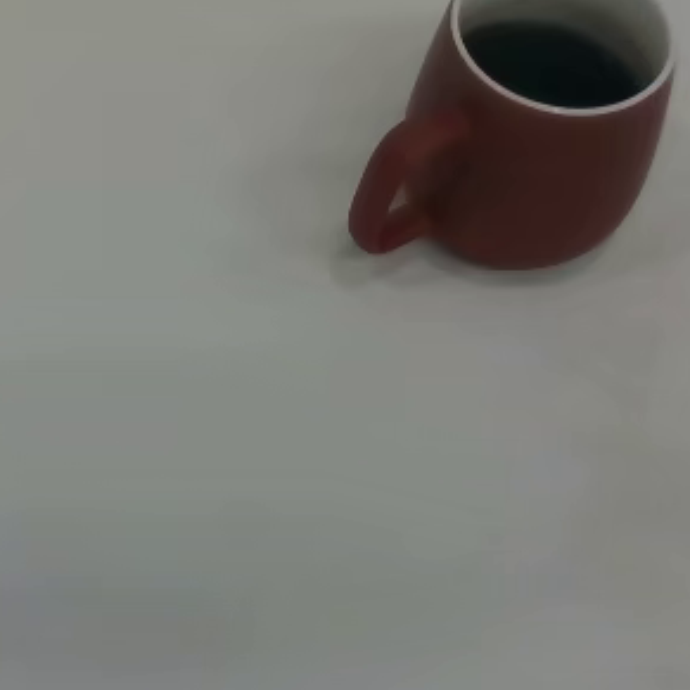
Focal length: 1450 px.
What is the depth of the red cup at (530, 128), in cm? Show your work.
Physical size ~ 9.5 cm
Opposite edges: (421, 73), (643, 186)
Apparent size = sqrt((643 - 421)**2 + (186 - 73)**2) = 249 px
Distance from the camera = focal length * physical size / apparent size = 1450 * 9.5 / 249 = 55.3 cm
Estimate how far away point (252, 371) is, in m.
0.563
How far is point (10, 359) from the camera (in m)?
0.565
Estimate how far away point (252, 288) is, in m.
0.580
